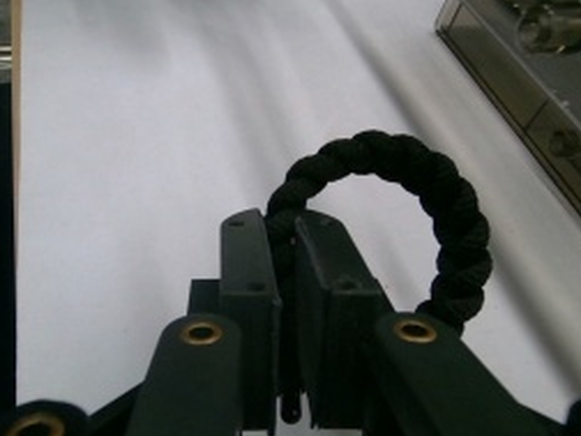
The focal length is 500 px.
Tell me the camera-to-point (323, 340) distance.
Approximately 0.078 metres.
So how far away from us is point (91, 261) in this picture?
I'd estimate 0.143 metres.
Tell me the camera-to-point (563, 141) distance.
Roughly 0.203 metres from the viewpoint.
